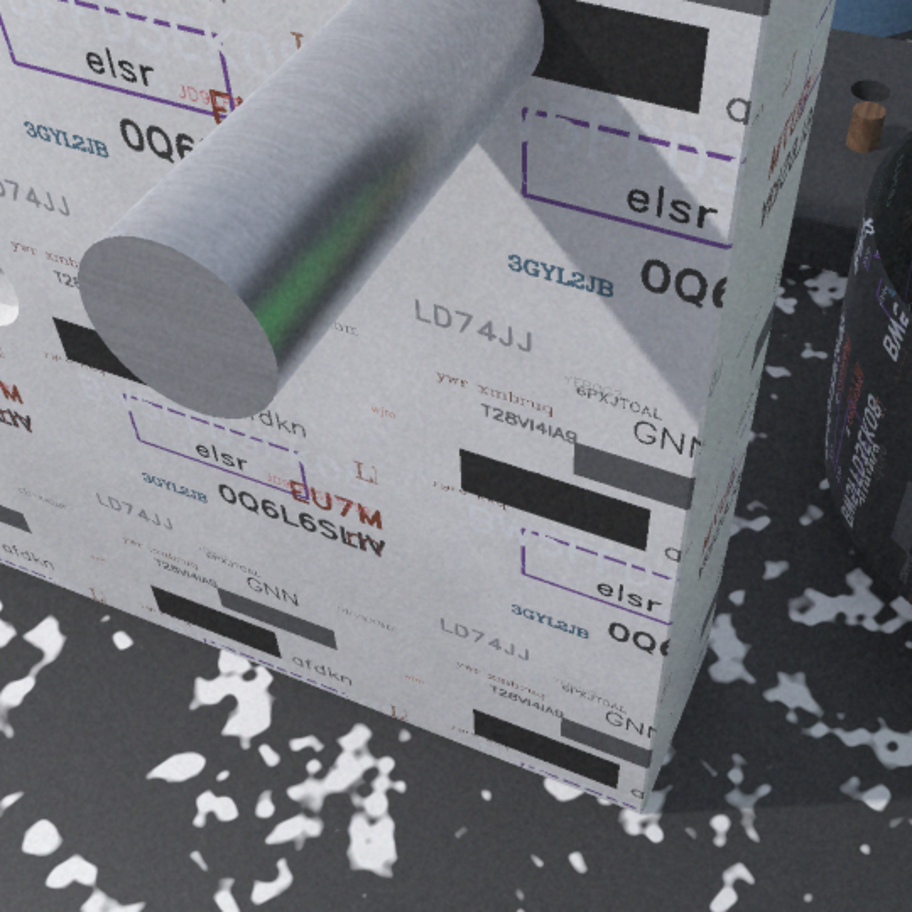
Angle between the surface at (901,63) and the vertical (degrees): 90°
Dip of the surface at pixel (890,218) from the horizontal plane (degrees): 88°
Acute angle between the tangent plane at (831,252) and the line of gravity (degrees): 0°
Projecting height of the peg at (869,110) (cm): 1.1 cm
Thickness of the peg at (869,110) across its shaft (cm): 0.9 cm
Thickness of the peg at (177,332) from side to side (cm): 1.8 cm
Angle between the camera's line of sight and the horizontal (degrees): 48°
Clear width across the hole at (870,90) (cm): 1.2 cm
